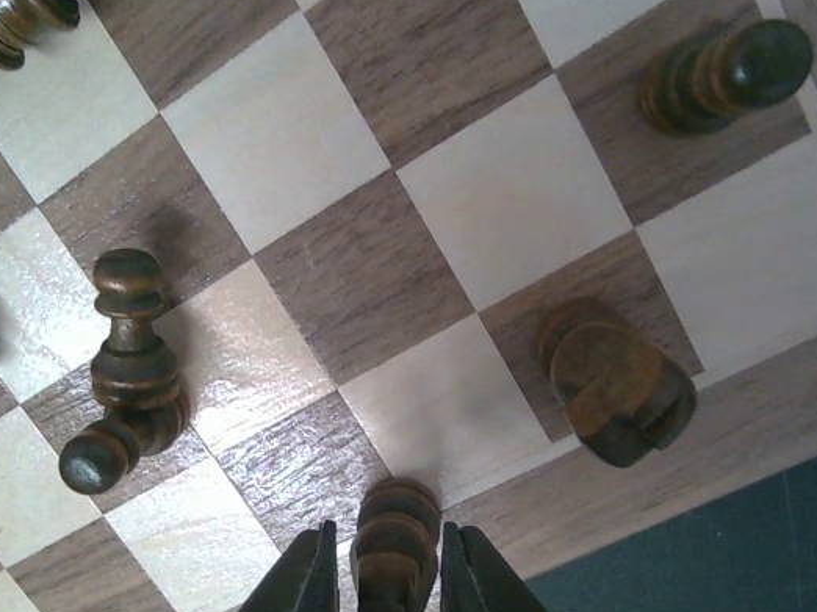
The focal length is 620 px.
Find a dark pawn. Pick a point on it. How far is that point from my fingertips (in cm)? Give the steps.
Where the fingertips would meet: at (388, 559), depth ≈ 9.6 cm
Dark pawn: at (719, 77), depth ≈ 7.8 cm
Ahead = object depth − fingertip depth = 7.8 − 9.6 = -1.8 cm
Right of the fingertips ≈ 4.2 cm
Down from the fingertips ≈ -6.8 cm
Straight-line distance = √(ahead² + right² + down²) = √((-1.8)² + 4.2² + (-6.8)²) = 8.2 cm
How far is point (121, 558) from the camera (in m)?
0.137
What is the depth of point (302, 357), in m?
0.119
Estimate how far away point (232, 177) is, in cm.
11.0
